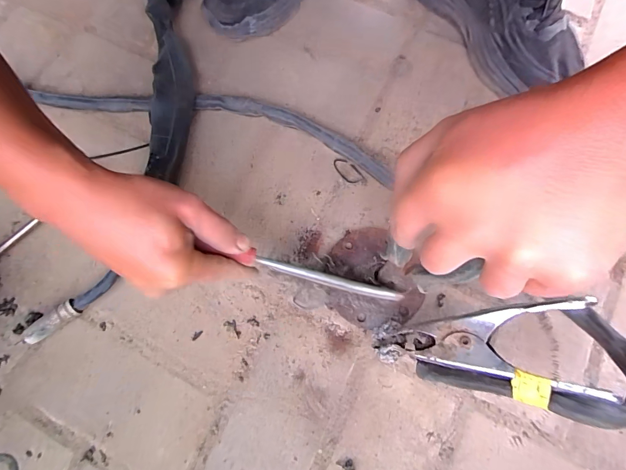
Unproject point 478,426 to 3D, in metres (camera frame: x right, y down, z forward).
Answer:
(0.152, 0.179, 0.333)

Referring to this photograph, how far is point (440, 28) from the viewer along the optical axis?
47.3cm

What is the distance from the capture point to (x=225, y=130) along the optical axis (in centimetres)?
40.6

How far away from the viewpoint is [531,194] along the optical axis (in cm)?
15.1

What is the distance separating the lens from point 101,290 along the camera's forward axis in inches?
13.10

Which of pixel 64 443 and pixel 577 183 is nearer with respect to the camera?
pixel 577 183

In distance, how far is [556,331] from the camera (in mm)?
363

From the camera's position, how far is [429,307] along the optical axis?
362 millimetres

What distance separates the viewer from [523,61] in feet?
1.329

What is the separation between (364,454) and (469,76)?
44.1 centimetres

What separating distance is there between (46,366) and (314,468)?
27.4 centimetres

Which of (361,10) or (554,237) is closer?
(554,237)

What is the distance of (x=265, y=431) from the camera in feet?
1.040

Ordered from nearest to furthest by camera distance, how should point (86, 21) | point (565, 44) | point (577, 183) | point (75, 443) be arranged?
1. point (577, 183)
2. point (75, 443)
3. point (565, 44)
4. point (86, 21)

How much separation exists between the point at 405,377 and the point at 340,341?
0.070 metres

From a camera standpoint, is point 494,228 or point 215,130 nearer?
point 494,228

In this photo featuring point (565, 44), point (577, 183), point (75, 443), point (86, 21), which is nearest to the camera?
point (577, 183)

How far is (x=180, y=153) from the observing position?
0.373 metres

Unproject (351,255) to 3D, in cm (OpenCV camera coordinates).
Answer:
(3.9, 2.1, 36.7)

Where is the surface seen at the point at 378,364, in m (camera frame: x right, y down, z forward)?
(0.063, 0.127, 0.343)

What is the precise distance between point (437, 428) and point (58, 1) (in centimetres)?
70.3

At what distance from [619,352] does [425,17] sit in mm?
430

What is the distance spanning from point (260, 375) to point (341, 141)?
0.262 metres
